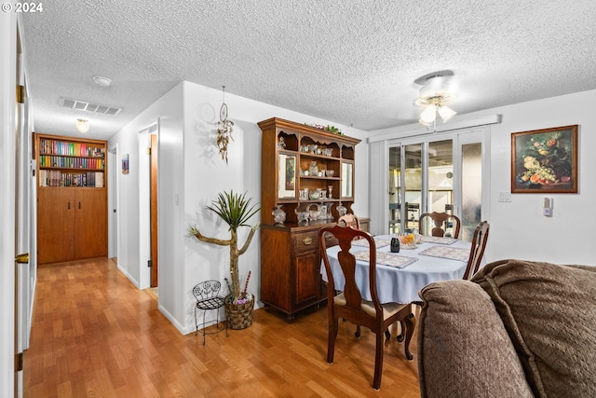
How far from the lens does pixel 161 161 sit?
10.1 ft

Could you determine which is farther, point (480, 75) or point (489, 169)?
point (489, 169)

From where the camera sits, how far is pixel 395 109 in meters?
3.59

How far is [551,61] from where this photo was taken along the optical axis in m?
2.28

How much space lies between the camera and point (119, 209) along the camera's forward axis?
14.9 feet

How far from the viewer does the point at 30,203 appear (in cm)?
285

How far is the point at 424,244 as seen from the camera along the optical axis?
2.73m

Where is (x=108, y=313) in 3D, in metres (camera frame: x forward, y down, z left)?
(3.02, 1.24, 2.05)

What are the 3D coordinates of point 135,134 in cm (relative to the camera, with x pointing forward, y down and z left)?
(388, -89, 225)

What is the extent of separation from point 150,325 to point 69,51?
2.47 m

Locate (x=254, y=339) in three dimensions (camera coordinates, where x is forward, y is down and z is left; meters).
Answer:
(2.51, 1.26, 0.39)

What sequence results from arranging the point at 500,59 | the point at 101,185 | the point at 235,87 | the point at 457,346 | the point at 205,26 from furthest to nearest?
the point at 101,185 → the point at 235,87 → the point at 500,59 → the point at 205,26 → the point at 457,346

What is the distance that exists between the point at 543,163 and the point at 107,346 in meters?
4.77

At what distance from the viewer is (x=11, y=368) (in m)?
1.22

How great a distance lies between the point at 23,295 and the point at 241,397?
1772 mm

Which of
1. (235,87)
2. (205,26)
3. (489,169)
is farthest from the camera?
(489,169)

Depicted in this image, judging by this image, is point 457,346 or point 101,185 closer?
point 457,346

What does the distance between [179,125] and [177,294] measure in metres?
1.65

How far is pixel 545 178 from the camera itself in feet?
10.3

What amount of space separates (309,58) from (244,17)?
2.19ft

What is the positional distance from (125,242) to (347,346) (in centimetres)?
369

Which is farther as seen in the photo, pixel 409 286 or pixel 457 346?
pixel 409 286

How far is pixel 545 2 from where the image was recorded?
5.18 ft
